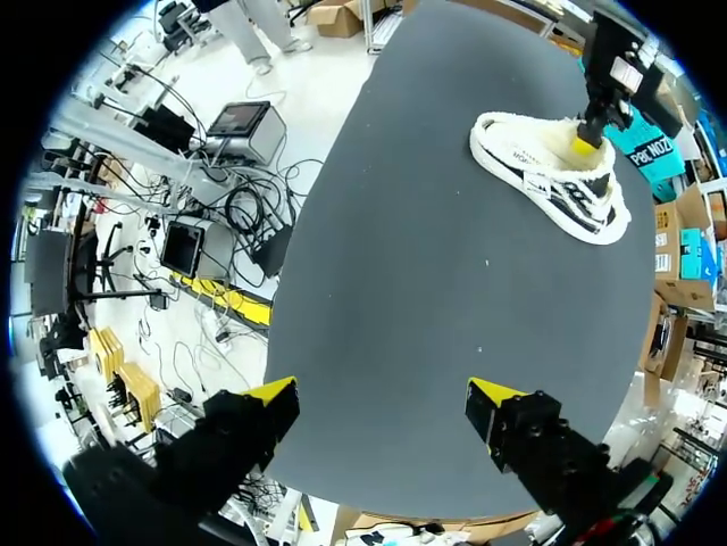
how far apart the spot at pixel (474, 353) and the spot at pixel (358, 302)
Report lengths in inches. About 6.0 in
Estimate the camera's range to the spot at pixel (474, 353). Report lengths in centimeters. About 26.7 cm
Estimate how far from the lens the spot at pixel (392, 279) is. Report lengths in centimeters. About 26.6 cm
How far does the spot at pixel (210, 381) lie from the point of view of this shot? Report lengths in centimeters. About 108.4 cm
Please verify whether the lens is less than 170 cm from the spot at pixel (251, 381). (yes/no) Yes
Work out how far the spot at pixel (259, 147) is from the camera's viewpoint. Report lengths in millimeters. About 771 mm
